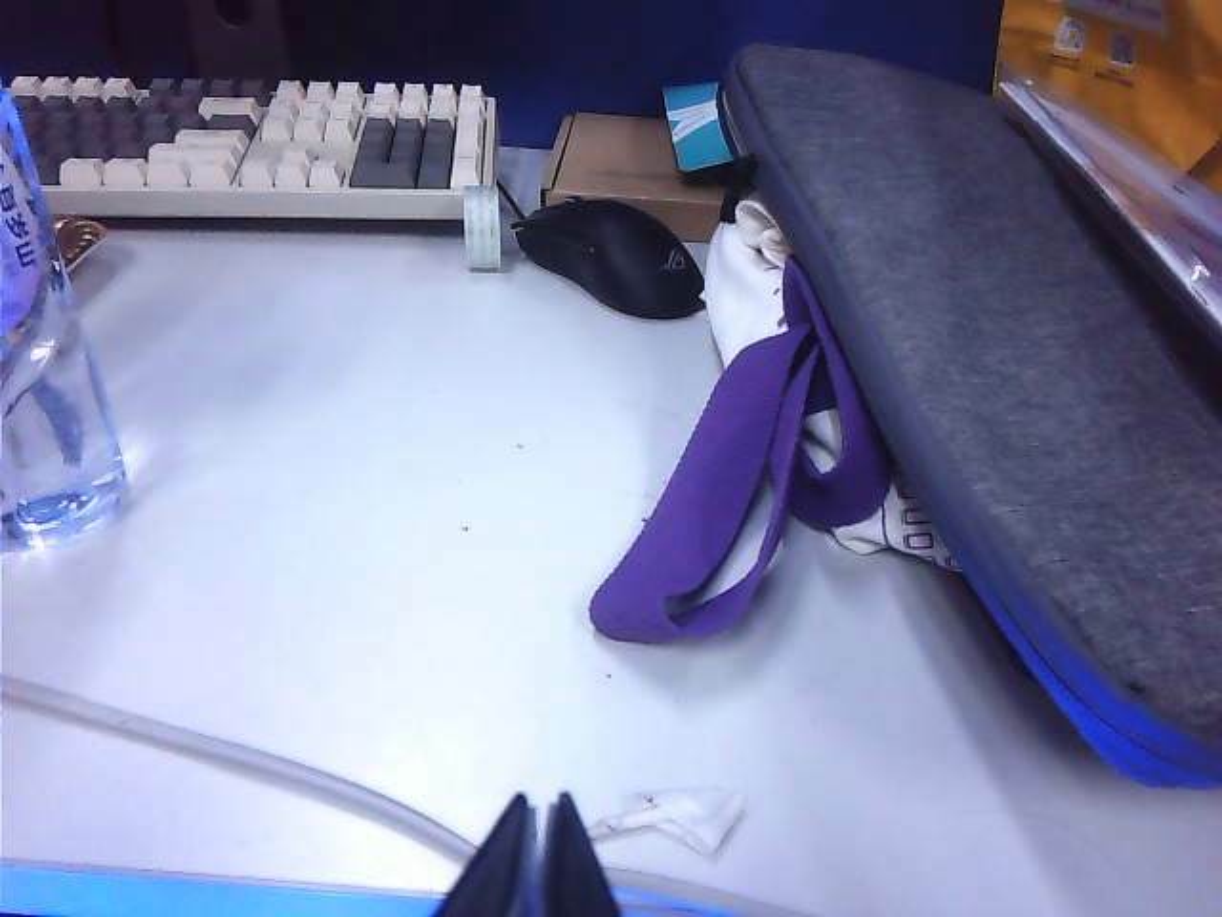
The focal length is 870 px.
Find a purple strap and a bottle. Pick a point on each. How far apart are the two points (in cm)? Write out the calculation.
Purple strap: at (791, 373), depth ≈ 34.1 cm
Bottle: at (62, 459), depth ≈ 29.8 cm
Difference across the image ≈ 26.0 cm
Depth difference = 34.1 − 29.8 = 4.3 cm
Straight-line distance = √(difference across the image² + depth difference²) = √(26.0² + 4.3²) = 26.4 cm
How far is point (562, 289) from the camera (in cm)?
49.3
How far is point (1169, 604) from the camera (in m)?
0.22
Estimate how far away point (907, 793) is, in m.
0.24
